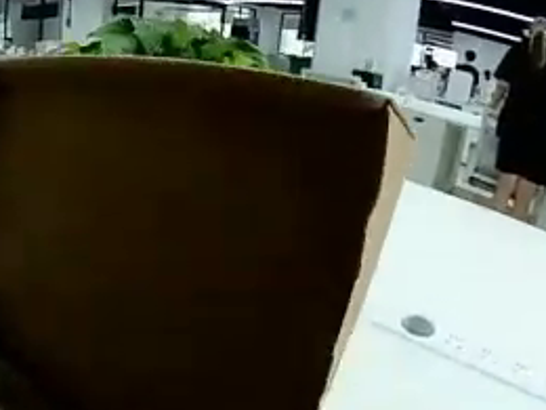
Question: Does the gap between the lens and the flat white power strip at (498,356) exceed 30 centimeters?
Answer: yes

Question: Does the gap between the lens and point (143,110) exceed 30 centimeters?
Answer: no

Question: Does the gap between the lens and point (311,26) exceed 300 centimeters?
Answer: yes

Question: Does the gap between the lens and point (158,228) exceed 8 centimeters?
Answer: yes

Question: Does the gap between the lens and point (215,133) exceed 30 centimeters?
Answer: no

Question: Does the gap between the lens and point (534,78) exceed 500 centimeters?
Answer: no

